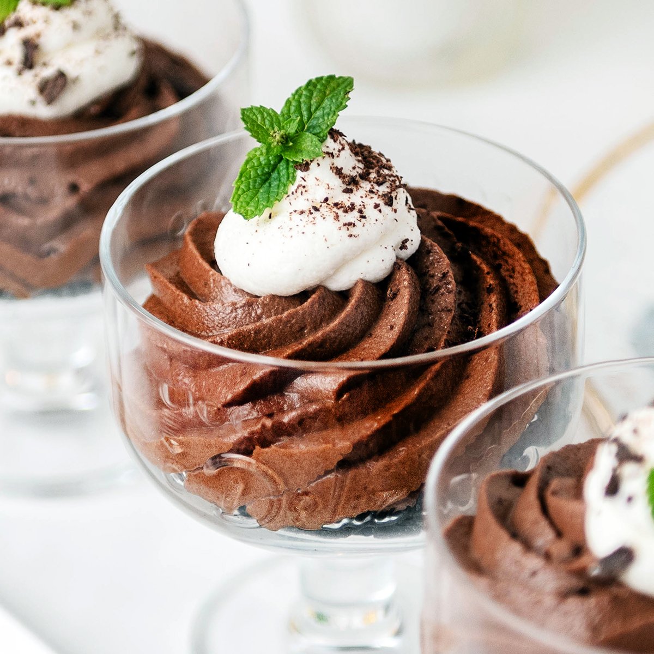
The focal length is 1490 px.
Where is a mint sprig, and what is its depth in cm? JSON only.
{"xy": [285, 141], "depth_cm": 27.4}
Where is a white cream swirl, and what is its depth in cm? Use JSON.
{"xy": [323, 226], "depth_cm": 26.3}
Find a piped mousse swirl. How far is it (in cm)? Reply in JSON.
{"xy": [327, 410], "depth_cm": 24.3}
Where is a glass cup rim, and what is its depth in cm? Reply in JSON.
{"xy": [318, 364], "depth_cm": 23.7}
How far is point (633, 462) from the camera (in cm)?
21.8
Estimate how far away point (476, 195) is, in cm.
30.5
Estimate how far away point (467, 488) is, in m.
0.232
